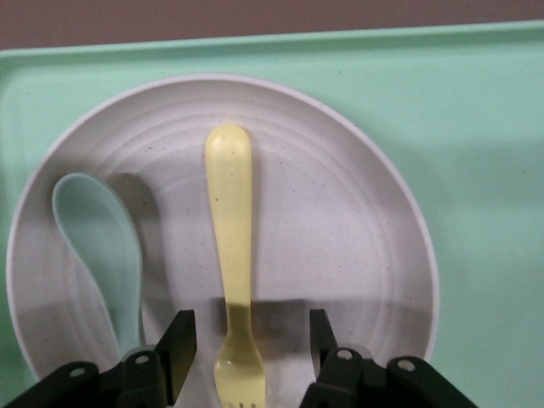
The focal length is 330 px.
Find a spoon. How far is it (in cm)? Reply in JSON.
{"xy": [93, 220], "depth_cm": 15.6}
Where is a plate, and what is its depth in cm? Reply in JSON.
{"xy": [342, 246], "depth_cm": 16.1}
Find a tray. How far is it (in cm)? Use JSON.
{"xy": [448, 98], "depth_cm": 15.0}
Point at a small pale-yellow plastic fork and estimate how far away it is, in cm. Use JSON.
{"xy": [239, 365], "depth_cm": 16.2}
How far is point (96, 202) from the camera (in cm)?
15.4
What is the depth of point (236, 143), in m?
0.148
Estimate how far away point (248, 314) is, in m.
0.163
